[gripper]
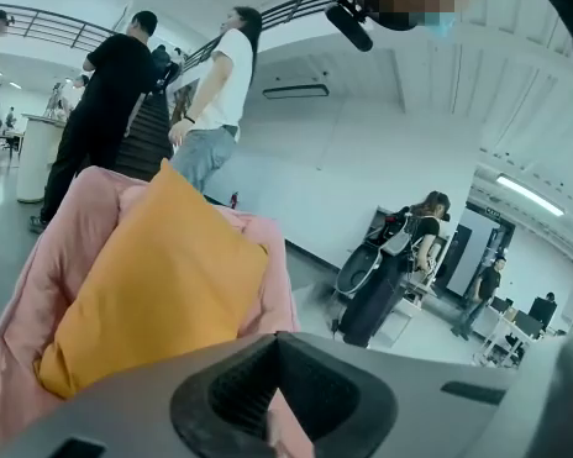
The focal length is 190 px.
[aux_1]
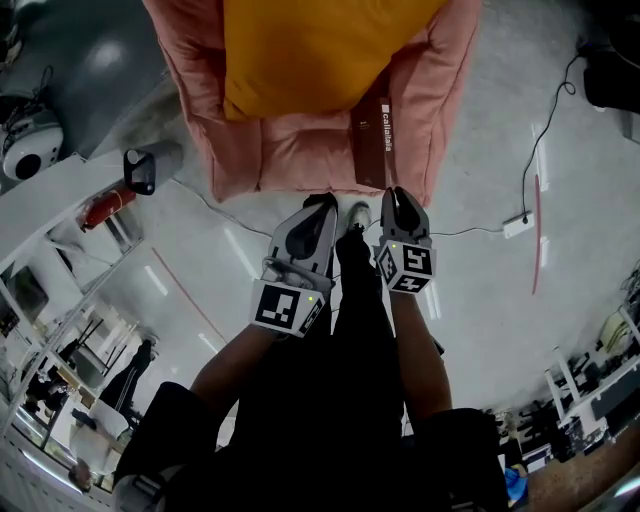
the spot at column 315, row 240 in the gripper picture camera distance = 2.72 m.
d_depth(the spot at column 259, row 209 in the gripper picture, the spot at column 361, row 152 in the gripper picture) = 0.88 m.
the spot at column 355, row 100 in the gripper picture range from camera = 2.53 m.
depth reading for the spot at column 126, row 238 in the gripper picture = 0.25 m.
